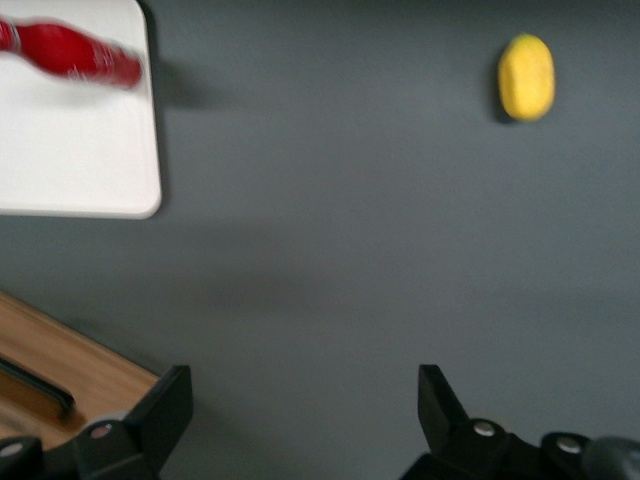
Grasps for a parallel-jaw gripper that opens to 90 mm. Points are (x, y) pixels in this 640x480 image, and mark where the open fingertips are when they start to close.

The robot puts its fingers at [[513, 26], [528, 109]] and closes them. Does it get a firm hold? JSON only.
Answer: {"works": false, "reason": "finger_hits_object"}

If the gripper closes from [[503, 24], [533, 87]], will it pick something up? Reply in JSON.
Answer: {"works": false, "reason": "finger_hits_object"}

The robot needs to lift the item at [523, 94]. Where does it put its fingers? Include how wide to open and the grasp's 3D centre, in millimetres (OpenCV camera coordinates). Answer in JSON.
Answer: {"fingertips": [[481, 92], [562, 74]], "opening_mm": 87, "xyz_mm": [218, -174, 424]}

